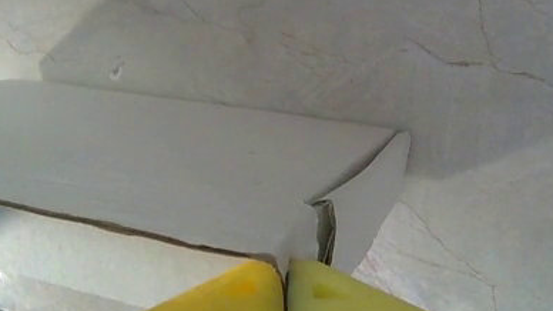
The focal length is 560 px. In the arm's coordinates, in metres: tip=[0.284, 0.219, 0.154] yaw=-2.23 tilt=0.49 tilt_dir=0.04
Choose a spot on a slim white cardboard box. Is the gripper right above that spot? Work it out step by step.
Slim white cardboard box: pixel (106, 227)
Where the gripper would land: (357, 190)
Offset right in the image ≈ -0.033 m
Offset up in the image ≈ 0.008 m (as if seen from straight overhead; perspective puts the point's pixel below the landing spot)
Image right, in the arm's axes = (cos(yaw), sin(yaw)) = (cos(-2.23), sin(-2.23)) = (-0.612, -0.790)
Image up, in the arm's axes = (-sin(yaw), cos(yaw)) = (0.790, -0.612)
Move = offset right × image right + offset up × image up = -0.033 × (-0.612, -0.790) + 0.008 × (0.790, -0.612) = (0.027, 0.021) m
Goal = tip + move = (0.284, 0.219) + (0.027, 0.021) = (0.311, 0.240) m
Length of the move = √(0.027² + 0.021²) = 0.034 m
Lined up (within 0.02 m)? 0.034 ≥ 0.02, so no
